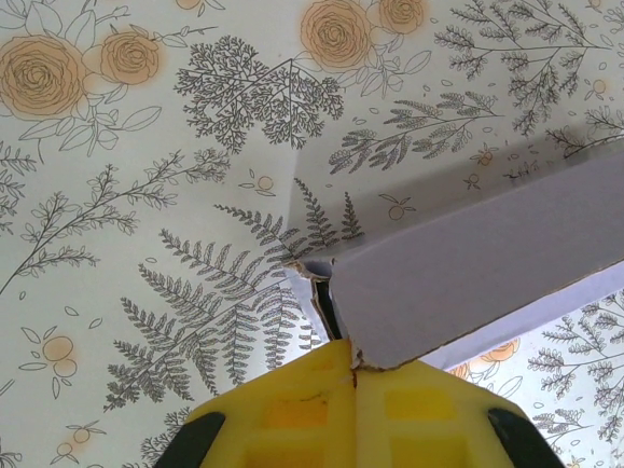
**Say the depth of the box at column 446, row 287. Give it in centimetres. Number only.**
8.9

**Horizontal and vertical move so the jaws point at the box at column 446, row 287? Give it in centimetres.**
1.9 to the right and 1.8 up

